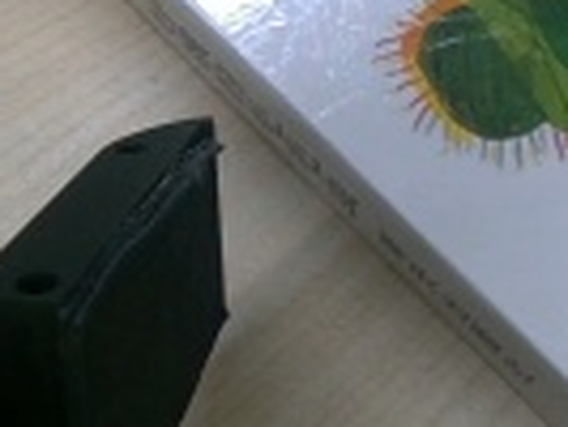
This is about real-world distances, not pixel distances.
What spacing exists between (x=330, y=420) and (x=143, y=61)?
0.05 m

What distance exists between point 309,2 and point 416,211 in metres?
0.03

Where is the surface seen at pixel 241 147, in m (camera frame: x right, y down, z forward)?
(-0.005, -0.009, 0.123)

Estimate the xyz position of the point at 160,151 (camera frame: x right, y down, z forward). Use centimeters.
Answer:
(-1.1, -0.6, 8.5)

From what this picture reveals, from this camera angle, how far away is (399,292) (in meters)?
0.12

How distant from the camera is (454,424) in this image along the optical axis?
0.360ft

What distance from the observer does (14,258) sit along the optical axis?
69mm

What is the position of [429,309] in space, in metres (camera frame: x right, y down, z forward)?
(0.018, 0.012, 0.115)

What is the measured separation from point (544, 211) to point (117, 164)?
4.8 cm

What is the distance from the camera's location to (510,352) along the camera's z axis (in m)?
0.10

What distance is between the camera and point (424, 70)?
10.9cm

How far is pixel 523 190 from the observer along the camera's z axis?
0.10 metres

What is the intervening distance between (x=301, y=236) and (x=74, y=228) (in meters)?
0.05

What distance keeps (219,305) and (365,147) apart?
2.6 cm

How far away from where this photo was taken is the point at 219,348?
0.11 m

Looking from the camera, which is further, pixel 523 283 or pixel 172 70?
pixel 172 70

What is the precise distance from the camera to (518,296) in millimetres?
100

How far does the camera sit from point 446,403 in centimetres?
11.1
